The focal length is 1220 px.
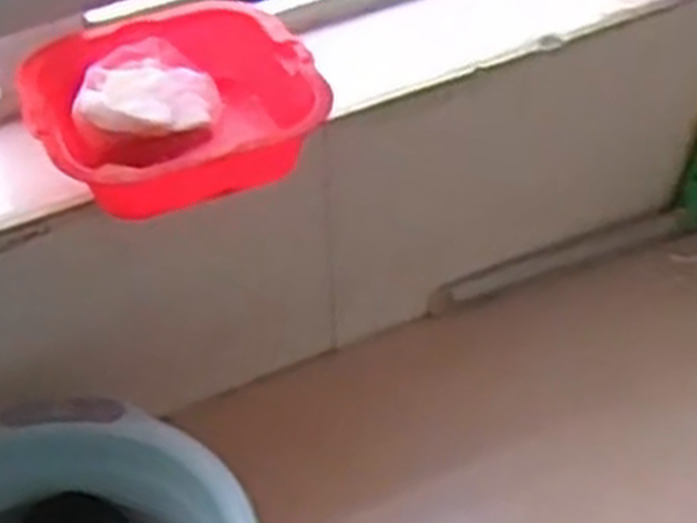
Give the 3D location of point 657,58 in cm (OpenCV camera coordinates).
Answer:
(24.6, -16.2, 99.2)

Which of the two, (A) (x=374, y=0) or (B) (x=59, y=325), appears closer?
(B) (x=59, y=325)

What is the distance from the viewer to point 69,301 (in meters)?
0.893

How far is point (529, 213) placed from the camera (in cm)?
101.8

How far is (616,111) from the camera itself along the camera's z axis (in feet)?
3.275

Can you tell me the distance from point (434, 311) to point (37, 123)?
1.304 feet

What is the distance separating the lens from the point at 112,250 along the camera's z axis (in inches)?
33.25

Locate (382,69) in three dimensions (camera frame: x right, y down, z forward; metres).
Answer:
(0.027, -0.153, 0.976)

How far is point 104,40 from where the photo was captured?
0.852m

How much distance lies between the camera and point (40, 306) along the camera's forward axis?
34.96 inches

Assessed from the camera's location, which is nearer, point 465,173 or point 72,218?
point 72,218

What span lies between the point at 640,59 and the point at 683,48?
0.043 metres

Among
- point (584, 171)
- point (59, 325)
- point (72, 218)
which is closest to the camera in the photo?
point (72, 218)

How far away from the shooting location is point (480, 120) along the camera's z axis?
933 mm

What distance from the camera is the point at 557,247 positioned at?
1.057m

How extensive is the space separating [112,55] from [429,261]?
12.28 inches

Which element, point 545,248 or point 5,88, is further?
point 545,248

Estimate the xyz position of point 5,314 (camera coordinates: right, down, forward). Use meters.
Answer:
(-0.250, 0.039, 0.879)

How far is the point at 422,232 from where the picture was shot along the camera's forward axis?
3.205ft

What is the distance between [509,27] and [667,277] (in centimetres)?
26.8

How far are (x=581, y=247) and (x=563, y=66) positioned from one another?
0.186 m

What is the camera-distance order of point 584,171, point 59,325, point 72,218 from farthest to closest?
point 584,171 > point 59,325 > point 72,218

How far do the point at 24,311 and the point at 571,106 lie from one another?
45.0 cm
